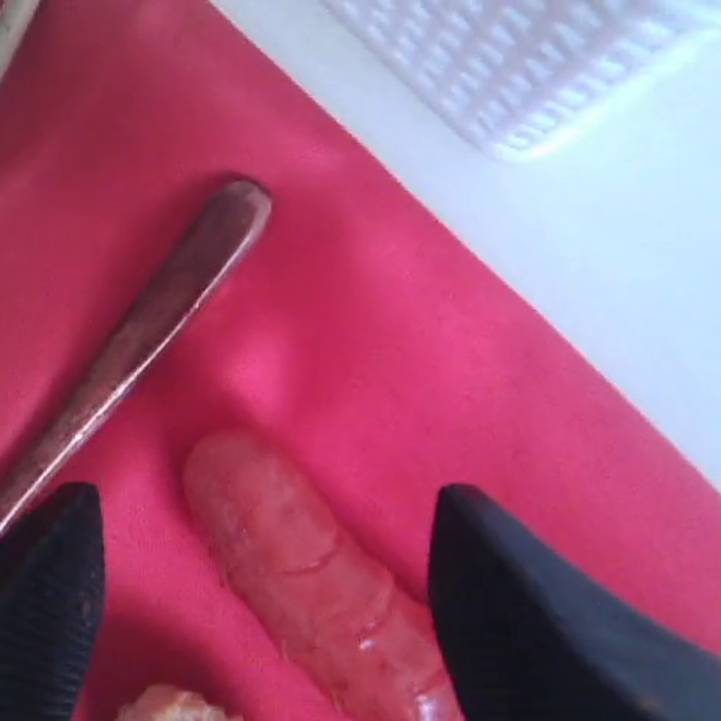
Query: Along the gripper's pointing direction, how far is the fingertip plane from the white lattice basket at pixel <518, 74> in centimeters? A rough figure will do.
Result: 6 cm
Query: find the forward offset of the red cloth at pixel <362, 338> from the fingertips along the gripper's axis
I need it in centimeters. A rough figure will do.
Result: 6 cm
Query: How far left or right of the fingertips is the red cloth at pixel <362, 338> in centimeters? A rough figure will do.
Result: 2 cm right
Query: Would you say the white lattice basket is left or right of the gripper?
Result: right
